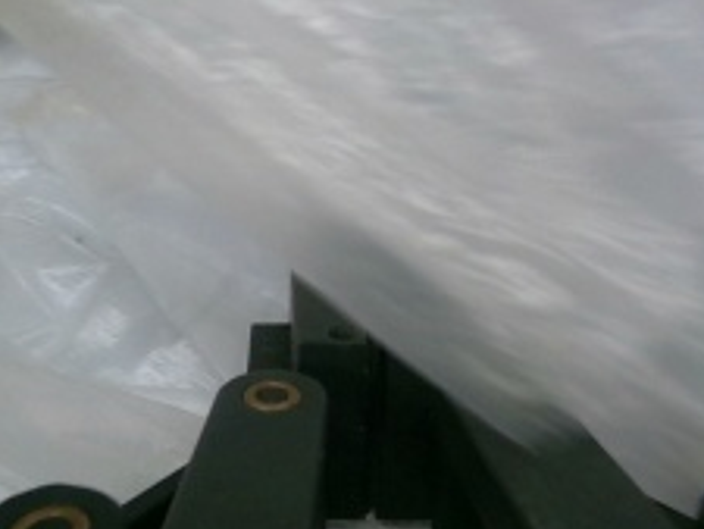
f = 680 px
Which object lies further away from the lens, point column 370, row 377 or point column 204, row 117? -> point column 204, row 117
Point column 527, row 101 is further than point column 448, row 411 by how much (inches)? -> 2.4 inches
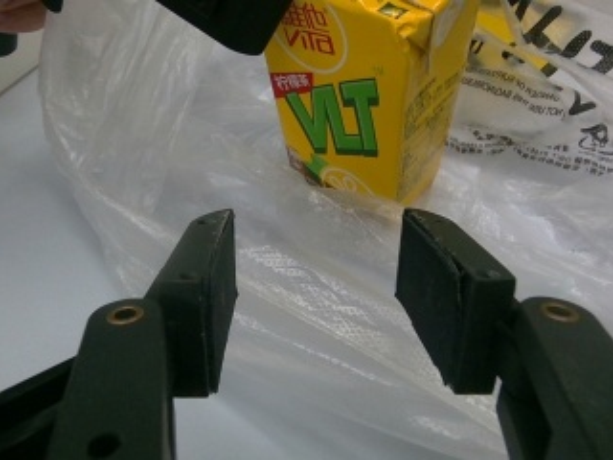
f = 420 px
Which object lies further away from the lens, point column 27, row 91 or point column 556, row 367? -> point column 27, row 91
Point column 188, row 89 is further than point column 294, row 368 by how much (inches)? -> 3.6 inches
